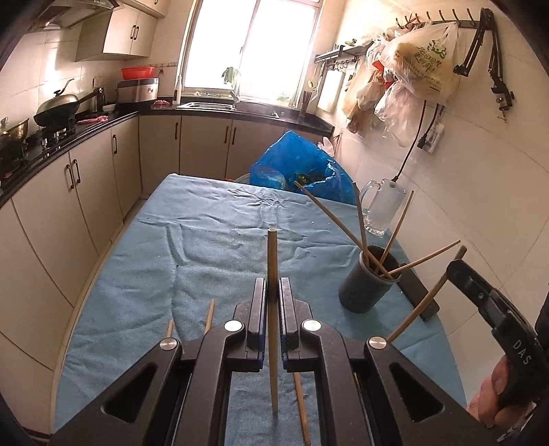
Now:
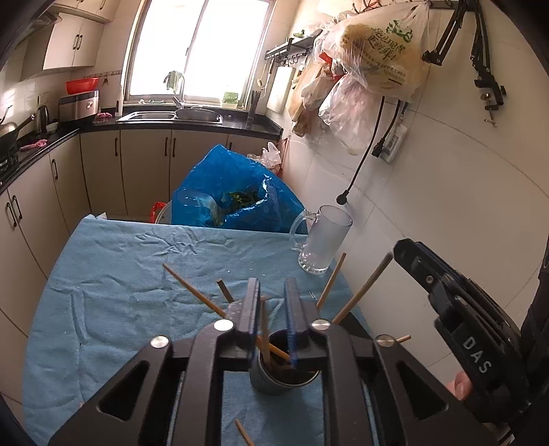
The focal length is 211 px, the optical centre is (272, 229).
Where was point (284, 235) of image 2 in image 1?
[348, 205]
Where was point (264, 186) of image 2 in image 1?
[330, 167]
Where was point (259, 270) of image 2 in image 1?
[334, 225]
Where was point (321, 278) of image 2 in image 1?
[381, 238]
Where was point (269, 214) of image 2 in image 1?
[335, 189]
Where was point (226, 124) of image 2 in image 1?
[283, 119]
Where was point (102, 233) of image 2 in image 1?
[193, 185]
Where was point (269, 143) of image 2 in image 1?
[325, 138]
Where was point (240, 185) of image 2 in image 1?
[305, 168]
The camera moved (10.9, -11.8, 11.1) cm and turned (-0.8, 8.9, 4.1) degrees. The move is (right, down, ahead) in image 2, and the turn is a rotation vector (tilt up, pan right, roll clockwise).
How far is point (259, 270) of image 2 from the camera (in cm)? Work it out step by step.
Same point in image 1: (334, 225)
Lens distortion: small
Without the rotation = (334, 225) rotated by (0.8, -8.9, -4.1) degrees = (299, 219)
Disparity in y = 219 - 270 = -51 px
Pixels from centre = 219 - 229 = -10 px
Depth = (focal length * move down - pixels from centre * move ahead) / disparity = (211 * (-11.8) - (-10) * 11.1) / (-51) = (-2489.8 - (-111)) / (-51) = -2378.8 / (-51) = 46.6 cm
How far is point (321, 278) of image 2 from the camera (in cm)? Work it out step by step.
Same point in image 1: (381, 238)
Lens distortion: too large to triangulate
Depth: about 49.1 cm
